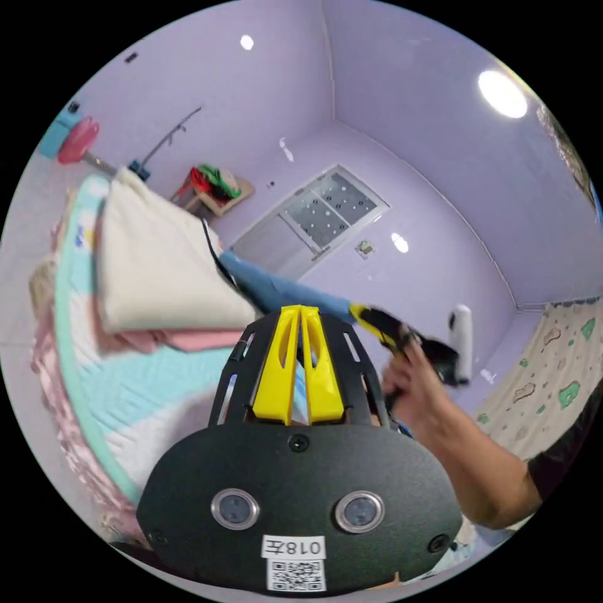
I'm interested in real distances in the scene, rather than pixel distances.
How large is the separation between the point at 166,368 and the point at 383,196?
2.660 meters

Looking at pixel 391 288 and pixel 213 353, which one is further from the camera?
pixel 391 288

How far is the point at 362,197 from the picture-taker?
2.015 metres

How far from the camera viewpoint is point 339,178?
208.9cm

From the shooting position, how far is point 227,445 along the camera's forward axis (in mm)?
43

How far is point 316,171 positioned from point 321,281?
1.687 metres

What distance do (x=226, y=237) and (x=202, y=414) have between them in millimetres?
2661

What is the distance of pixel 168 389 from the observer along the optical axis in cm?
16.8

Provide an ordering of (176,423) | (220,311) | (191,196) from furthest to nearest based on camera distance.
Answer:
(191,196), (220,311), (176,423)

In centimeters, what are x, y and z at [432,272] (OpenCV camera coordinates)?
(156.4, -40.6, 178.0)

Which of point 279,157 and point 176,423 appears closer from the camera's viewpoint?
point 176,423

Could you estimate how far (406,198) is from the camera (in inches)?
73.90

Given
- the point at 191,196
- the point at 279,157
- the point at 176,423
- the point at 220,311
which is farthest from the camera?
the point at 279,157

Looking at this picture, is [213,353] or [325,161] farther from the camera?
[325,161]

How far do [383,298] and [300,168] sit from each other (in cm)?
225.0

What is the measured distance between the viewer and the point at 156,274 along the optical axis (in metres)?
0.177

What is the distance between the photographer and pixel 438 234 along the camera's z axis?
1.771 metres

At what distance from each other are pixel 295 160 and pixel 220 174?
1260 millimetres

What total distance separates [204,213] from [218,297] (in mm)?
2696

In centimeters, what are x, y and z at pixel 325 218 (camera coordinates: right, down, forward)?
(28.6, -113.8, 210.5)

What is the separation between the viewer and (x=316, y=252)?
2100 millimetres

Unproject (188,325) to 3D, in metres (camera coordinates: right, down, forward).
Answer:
(-0.174, 0.028, 0.233)

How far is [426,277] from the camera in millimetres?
1795
